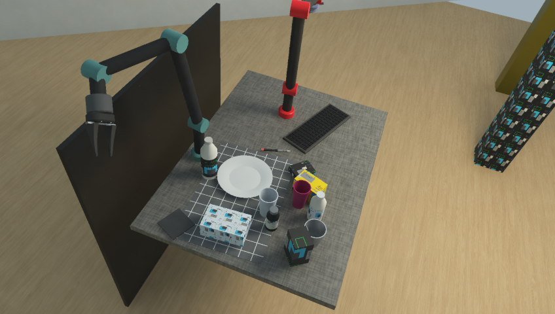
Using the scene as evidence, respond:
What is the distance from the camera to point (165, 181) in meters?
1.558

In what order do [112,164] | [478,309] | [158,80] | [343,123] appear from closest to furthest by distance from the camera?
[112,164] → [158,80] → [343,123] → [478,309]

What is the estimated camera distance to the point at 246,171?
162.6 cm

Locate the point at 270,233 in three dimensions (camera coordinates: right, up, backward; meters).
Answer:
(-0.025, -0.277, -1.444)

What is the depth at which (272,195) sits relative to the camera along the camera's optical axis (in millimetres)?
1467

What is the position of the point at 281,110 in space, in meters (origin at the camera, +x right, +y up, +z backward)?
(0.017, 0.217, -1.866)

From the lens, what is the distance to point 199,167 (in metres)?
1.623

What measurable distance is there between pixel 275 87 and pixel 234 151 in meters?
0.507

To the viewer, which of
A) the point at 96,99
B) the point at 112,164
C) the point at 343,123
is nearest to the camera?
the point at 96,99

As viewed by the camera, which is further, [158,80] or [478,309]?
[478,309]

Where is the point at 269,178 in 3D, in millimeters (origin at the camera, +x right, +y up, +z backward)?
(-30, -88, -1597)

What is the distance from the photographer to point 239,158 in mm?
1657

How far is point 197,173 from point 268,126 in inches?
16.59

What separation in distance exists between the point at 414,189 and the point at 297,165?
1474 mm

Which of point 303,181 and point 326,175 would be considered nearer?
point 303,181

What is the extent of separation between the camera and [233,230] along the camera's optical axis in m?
1.361

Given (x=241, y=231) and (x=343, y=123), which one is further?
(x=343, y=123)

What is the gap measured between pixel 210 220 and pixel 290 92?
70.5cm

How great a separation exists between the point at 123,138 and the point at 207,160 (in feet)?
1.082

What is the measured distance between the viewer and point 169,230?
55.24 inches

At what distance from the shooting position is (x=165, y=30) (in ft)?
3.835

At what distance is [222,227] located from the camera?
136.5 cm

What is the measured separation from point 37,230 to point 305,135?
1677mm
